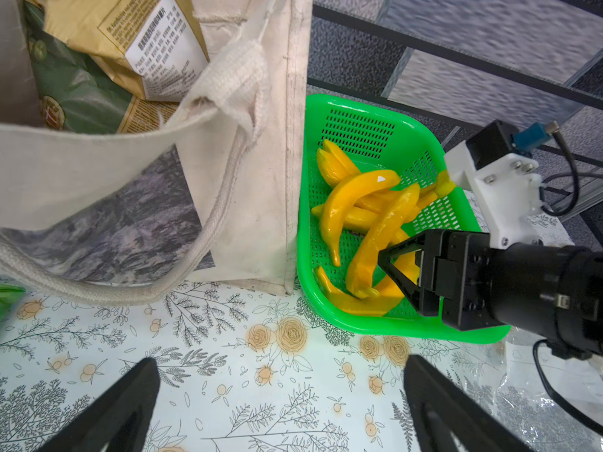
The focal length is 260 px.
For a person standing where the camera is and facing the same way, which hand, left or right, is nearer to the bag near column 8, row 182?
left
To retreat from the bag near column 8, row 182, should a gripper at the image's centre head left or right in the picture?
right
